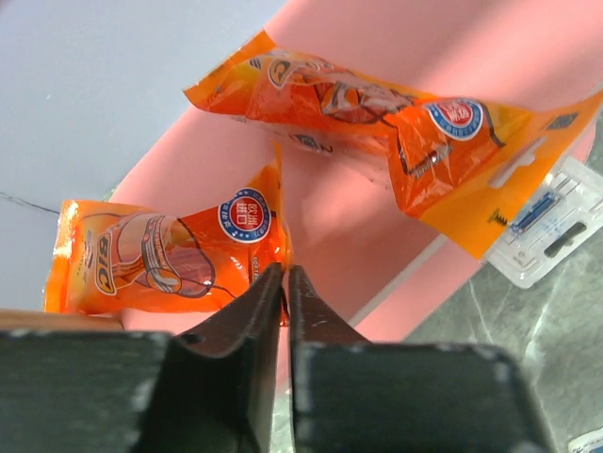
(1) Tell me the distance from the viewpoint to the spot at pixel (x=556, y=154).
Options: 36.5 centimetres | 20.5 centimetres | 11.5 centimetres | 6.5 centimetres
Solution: 11.5 centimetres
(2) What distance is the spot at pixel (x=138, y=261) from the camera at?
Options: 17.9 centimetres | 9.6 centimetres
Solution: 17.9 centimetres
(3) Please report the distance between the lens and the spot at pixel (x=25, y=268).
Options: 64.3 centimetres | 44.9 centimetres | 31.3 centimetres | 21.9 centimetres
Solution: 44.9 centimetres
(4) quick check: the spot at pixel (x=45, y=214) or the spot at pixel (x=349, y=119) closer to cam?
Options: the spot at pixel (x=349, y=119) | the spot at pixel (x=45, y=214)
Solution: the spot at pixel (x=349, y=119)
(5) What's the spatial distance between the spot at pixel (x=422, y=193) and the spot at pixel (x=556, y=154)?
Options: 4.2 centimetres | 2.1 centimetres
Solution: 4.2 centimetres
